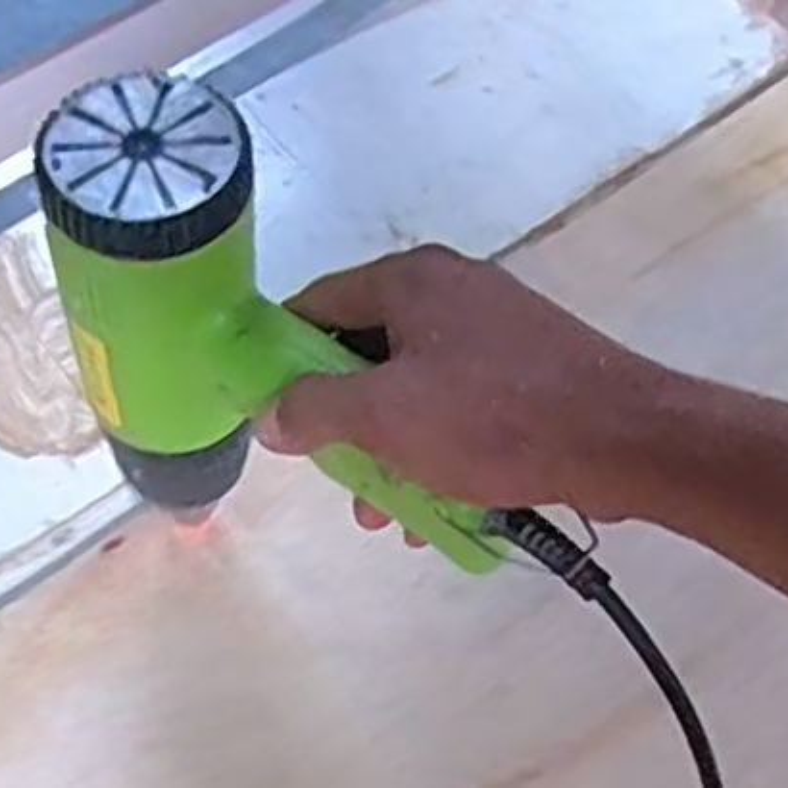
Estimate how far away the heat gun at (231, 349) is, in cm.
42.4
